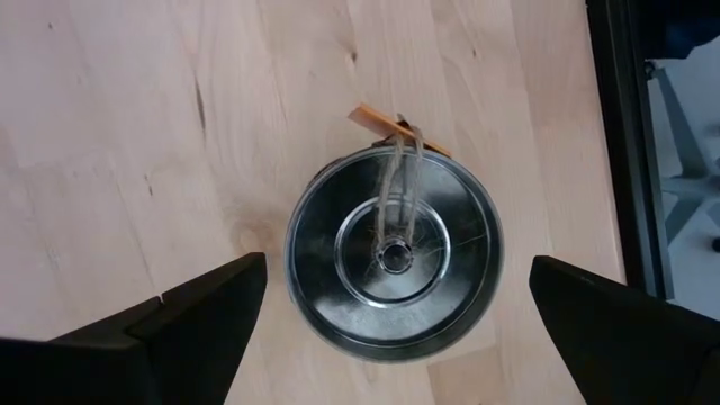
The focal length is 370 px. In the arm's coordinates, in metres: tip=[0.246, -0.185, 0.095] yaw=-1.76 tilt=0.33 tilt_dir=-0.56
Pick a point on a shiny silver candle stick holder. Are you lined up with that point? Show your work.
Shiny silver candle stick holder: pixel (393, 270)
Where the gripper would land: (387, 260)
Error right in the image: about 0.002 m
Error up in the image: about -0.004 m
Image right, in the arm's axes = (cos(yaw), sin(yaw)) = (cos(-1.76), sin(-1.76)) = (-0.188, -0.982)
Image up, in the arm's axes = (-sin(yaw), cos(yaw)) = (0.982, -0.188)
Move = error right * image right + error up * image up = 0.002 * (-0.188, -0.982) + (-0.004) * (0.982, -0.188) = (-0.004, -0.001) m
Target = tip + move = (0.246, -0.185) + (-0.004, -0.001) = (0.242, -0.186) m
Distance to move = sqrt((-0.004)^2 + (-0.001)^2) = 0.004 m
Lined up (within 0.02 m)? 0.004 < 0.02, so yes
